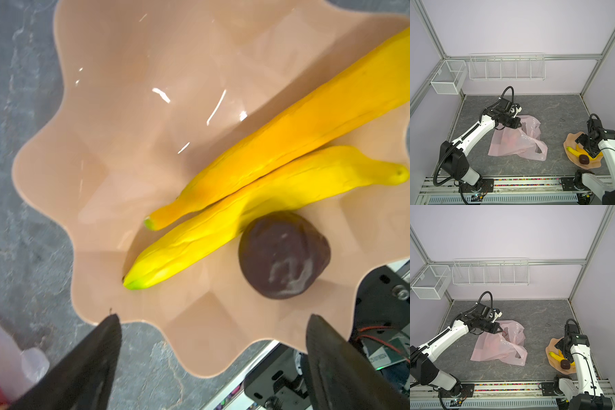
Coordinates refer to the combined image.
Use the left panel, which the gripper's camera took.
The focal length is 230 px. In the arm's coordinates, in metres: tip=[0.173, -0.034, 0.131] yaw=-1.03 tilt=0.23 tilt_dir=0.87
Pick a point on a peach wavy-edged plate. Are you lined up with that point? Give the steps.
Peach wavy-edged plate: at (130, 106)
Where the gripper would land: (218, 237)
Error right in the image ≈ -0.062 m
Error up in the image ≈ 0.091 m
Image right, in the arm's axes = (cos(yaw), sin(yaw)) = (cos(-1.03), sin(-1.03)) = (0.515, -0.857)
Image up, in the arm's axes = (-sin(yaw), cos(yaw)) = (0.857, 0.515)
Move = error right × image right + error up × image up = -0.062 × (0.515, -0.857) + 0.091 × (0.857, 0.515) = (0.046, 0.100) m
New position = tip + move = (0.173, -0.034) + (0.046, 0.100) = (0.219, 0.066) m
Length of the move = √(0.046² + 0.100²) = 0.110 m
Lined up (within 0.02 m)? 0.110 ≥ 0.02, so no
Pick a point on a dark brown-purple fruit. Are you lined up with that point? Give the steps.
Dark brown-purple fruit: at (283, 255)
Where the gripper would land: (218, 237)
Error right in the image ≈ 0.043 m
Error up in the image ≈ 0.002 m
Image right, in the arm's axes = (cos(yaw), sin(yaw)) = (cos(-1.03), sin(-1.03)) = (0.515, -0.857)
Image up, in the arm's axes = (-sin(yaw), cos(yaw)) = (0.857, 0.515)
Move = error right × image right + error up × image up = 0.043 × (0.515, -0.857) + 0.002 × (0.857, 0.515) = (0.024, -0.036) m
New position = tip + move = (0.173, -0.034) + (0.024, -0.036) = (0.197, -0.070) m
Length of the move = √(0.024² + (-0.036)²) = 0.043 m
Lined up (within 0.02 m)? 0.043 ≥ 0.02, so no
